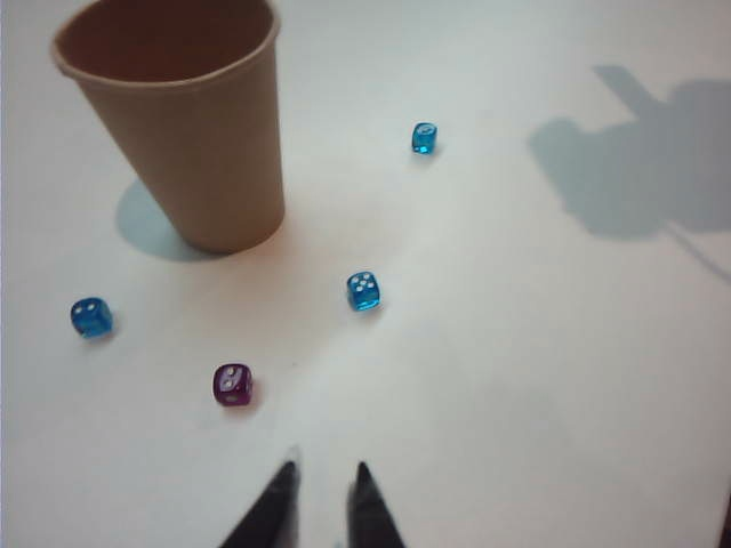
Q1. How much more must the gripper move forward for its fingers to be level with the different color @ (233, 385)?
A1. 8.1cm.

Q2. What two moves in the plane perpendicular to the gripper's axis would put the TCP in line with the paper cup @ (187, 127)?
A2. Left by 5.5cm / up by 3.8cm.

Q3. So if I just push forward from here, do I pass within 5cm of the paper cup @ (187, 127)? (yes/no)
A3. No.

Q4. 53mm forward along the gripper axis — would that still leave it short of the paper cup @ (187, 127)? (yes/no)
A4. Yes.

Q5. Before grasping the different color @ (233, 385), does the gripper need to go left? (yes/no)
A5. Yes.

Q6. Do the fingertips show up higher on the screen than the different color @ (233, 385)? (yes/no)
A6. No.

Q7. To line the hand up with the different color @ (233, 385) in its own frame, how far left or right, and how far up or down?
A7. Left by 4.3cm / down by 4.7cm.

